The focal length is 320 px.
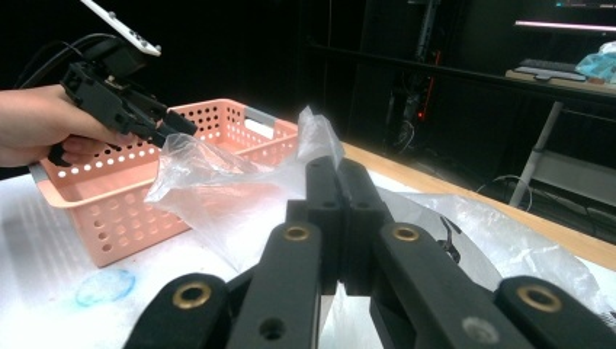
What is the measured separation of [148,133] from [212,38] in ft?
3.530

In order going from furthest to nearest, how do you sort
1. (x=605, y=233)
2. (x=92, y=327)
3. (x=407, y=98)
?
(x=407, y=98), (x=605, y=233), (x=92, y=327)

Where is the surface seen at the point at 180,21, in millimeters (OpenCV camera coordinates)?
(-445, -538, 1103)

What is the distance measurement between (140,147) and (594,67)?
133.4 centimetres

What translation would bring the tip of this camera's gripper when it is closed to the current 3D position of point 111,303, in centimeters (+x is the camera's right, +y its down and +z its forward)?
(-18.2, 10.7, 16.4)

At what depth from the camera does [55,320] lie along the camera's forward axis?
0.259 meters

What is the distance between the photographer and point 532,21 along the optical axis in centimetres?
128.1

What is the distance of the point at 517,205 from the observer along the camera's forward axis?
1.513 metres

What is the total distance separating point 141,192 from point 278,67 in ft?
4.554

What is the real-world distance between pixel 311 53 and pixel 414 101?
32.40 inches

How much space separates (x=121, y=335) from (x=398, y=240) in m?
0.272

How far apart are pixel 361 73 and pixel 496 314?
151.7cm

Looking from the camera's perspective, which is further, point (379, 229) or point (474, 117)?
point (474, 117)

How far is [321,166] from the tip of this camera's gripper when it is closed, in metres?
0.010

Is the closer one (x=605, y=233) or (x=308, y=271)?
(x=308, y=271)

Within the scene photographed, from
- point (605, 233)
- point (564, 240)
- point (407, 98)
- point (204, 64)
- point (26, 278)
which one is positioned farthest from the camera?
point (407, 98)

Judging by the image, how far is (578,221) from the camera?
5.067 ft

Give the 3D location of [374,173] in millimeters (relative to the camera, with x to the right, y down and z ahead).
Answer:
(111, -1, 529)

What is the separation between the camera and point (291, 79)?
1.549m

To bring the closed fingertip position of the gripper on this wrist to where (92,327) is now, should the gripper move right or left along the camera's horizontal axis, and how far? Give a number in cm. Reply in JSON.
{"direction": "left", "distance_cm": 18.3}

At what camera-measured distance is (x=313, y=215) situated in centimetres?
8.1

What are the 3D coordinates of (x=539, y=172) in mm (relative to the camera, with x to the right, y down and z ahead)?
(1086, -9, 1466)

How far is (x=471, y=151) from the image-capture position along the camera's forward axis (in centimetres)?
179.1

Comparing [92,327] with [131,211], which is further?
[131,211]

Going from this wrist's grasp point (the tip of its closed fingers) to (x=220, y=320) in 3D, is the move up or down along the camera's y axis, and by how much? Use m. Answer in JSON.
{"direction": "down", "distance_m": 0.018}

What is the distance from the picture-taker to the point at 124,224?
305 millimetres

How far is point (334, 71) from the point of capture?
4.959 ft
